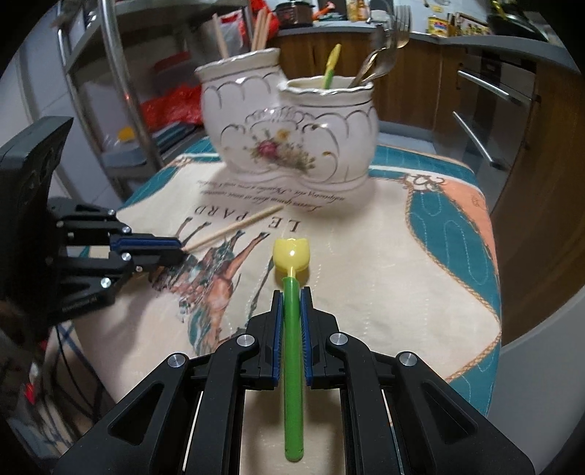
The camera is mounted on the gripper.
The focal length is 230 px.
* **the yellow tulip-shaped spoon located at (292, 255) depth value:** 14.0 cm.
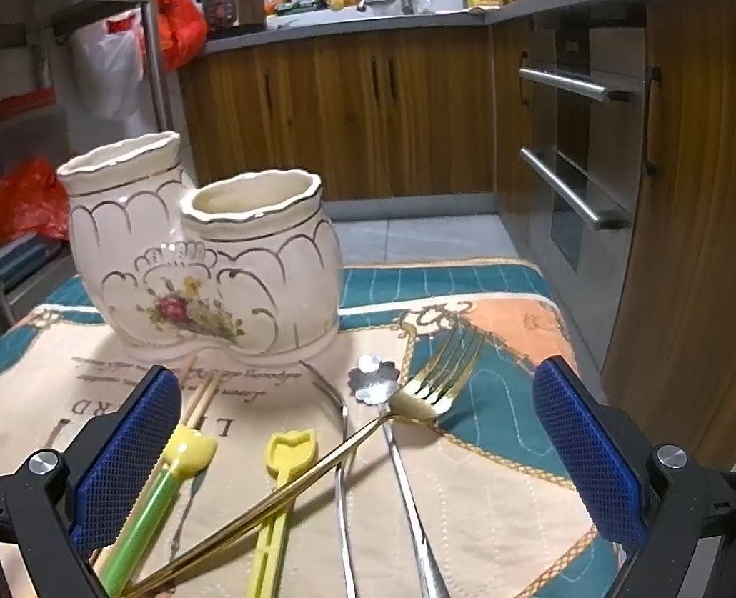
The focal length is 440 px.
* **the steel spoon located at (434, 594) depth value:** 13.4 cm.
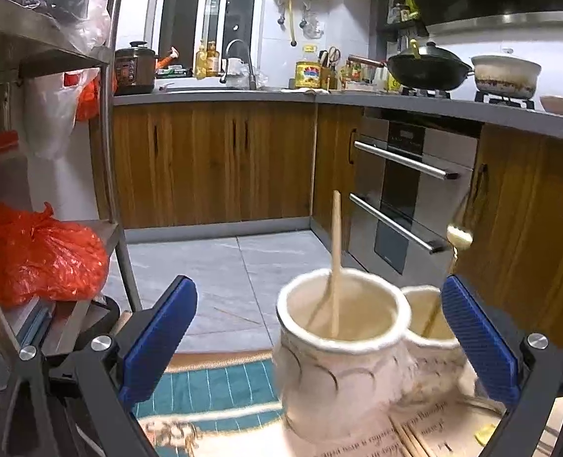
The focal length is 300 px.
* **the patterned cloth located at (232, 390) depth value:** 25.7 cm.
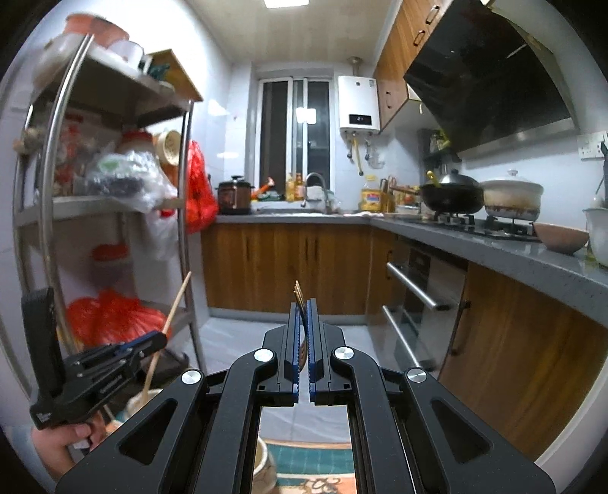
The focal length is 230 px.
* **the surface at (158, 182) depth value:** 55.0 cm.
